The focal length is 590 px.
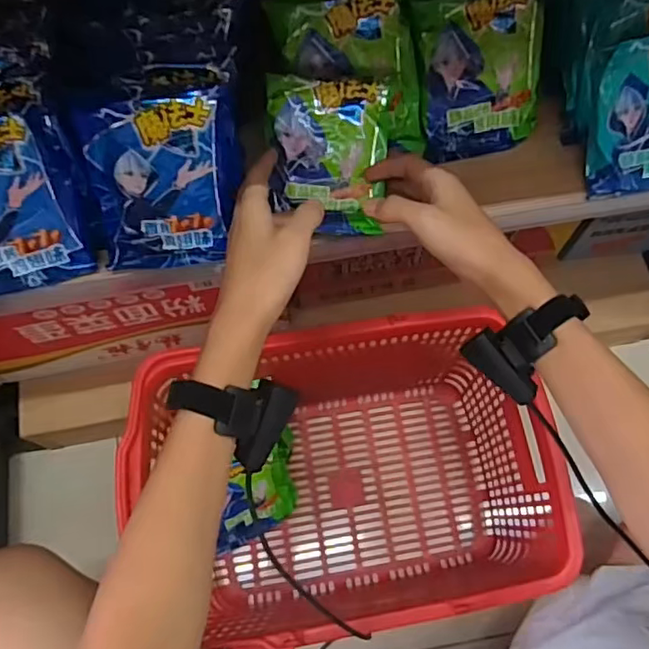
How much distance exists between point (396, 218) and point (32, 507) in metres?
0.74

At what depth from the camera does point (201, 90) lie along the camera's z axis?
1.582 feet

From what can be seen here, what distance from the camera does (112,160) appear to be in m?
0.51

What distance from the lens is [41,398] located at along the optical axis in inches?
33.00

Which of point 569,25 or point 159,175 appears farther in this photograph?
point 569,25

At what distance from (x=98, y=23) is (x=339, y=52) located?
20.3 centimetres

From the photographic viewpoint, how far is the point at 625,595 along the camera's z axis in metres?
0.57

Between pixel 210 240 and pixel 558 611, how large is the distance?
53.0 centimetres

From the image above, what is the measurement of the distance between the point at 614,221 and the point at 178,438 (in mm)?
705

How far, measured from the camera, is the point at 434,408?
0.91 metres

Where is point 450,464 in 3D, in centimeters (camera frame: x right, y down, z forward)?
(19.5, 21.6, 89.0)

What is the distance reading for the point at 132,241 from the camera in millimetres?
544

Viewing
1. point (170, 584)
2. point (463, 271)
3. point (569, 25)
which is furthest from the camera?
point (569, 25)

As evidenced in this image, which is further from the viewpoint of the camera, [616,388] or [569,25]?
[569,25]

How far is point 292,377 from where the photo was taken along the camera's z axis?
923mm

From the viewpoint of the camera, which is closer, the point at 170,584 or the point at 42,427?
the point at 170,584

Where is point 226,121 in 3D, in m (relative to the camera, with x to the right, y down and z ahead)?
(-0.082, -0.171, 0.508)

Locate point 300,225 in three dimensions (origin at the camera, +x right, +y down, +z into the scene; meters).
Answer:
(-0.018, -0.076, 0.452)

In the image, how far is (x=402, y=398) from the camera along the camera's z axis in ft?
3.01

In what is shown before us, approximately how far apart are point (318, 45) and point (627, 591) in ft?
2.00

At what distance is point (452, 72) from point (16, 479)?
808 mm

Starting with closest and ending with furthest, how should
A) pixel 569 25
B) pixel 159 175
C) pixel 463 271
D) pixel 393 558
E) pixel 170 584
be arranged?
pixel 170 584 → pixel 463 271 → pixel 159 175 → pixel 569 25 → pixel 393 558

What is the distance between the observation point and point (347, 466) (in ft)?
2.91
